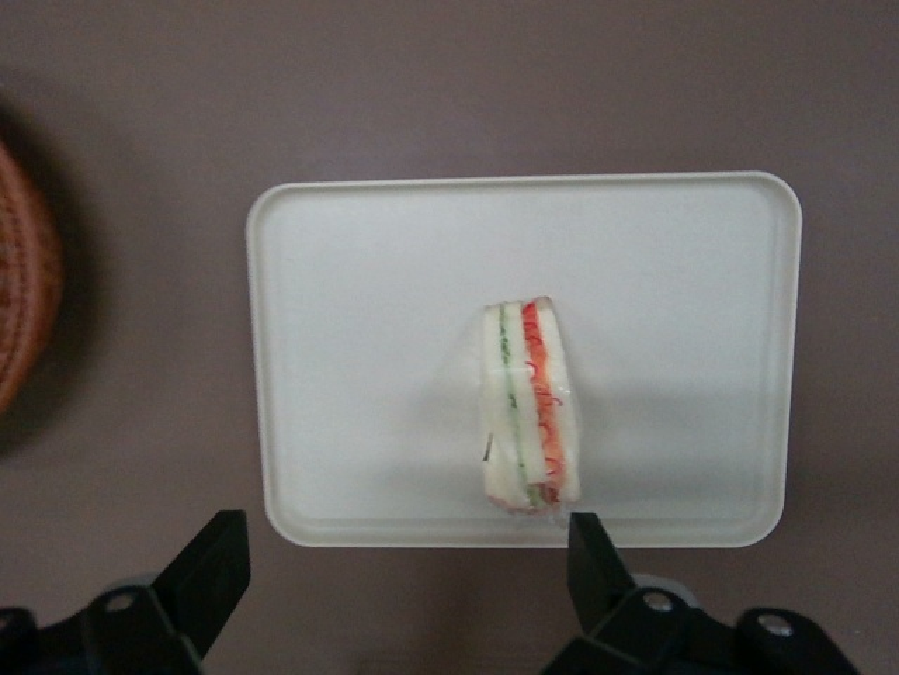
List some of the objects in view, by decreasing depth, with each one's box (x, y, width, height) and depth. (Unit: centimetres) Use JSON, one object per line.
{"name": "white tray", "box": [247, 172, 554, 375], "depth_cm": 37.3}
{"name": "brown wicker basket", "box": [0, 142, 63, 271], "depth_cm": 34.2}
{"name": "wrapped sandwich", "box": [482, 297, 98, 216], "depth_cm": 34.0}

